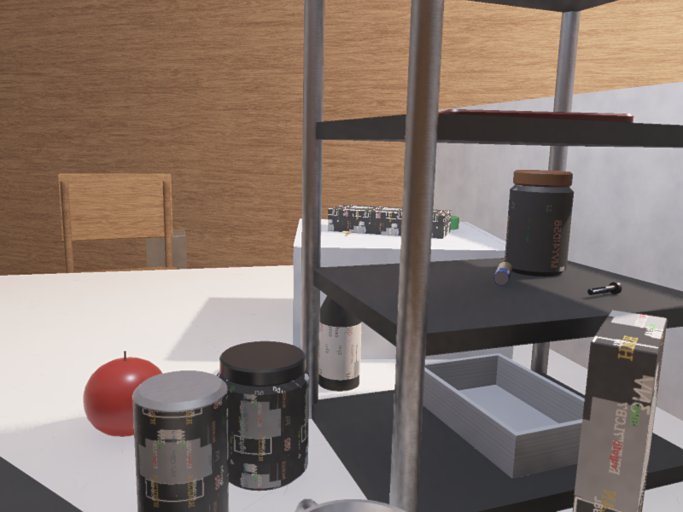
* **the jar at (539, 222) or the bottle at (339, 348) in front:** jar
* **the tray at (510, 404) range from camera (mm):** 644
* **the bolt at (611, 288) range from camera (mm):** 530
* **Distance (the tray at (510, 404), the bottle at (339, 348)) (mm):** 205
* **camera range to the spot at pixel (274, 472) (mm):** 501
